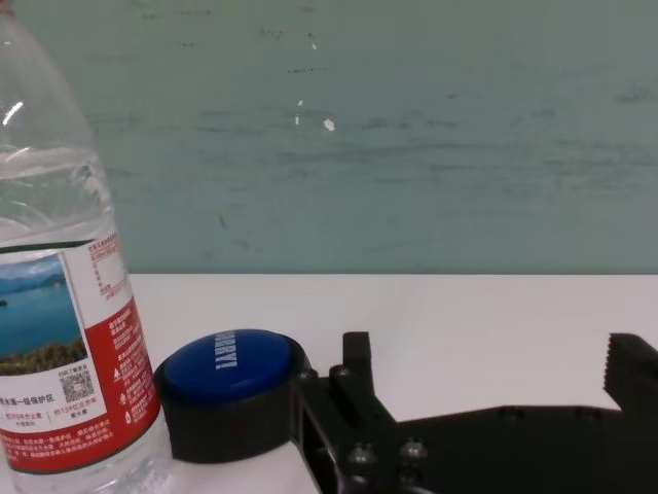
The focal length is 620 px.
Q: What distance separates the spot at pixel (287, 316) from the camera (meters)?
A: 0.453 m
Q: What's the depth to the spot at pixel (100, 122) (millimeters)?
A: 541 mm
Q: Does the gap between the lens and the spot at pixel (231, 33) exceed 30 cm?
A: Yes
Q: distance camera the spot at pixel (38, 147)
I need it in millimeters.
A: 218 mm
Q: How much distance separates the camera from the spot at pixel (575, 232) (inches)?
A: 18.2 in
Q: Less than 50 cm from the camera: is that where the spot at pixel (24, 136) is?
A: Yes
